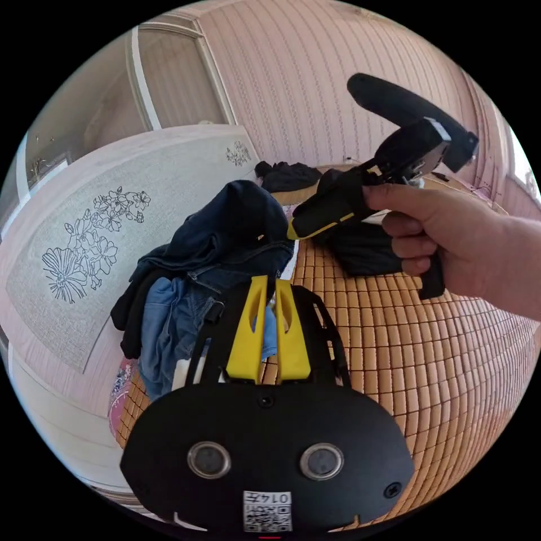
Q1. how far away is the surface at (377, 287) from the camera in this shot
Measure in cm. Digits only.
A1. 31

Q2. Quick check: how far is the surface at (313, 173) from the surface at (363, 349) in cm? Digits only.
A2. 111

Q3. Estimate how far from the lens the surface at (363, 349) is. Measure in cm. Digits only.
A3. 24

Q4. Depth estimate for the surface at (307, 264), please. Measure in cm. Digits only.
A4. 40

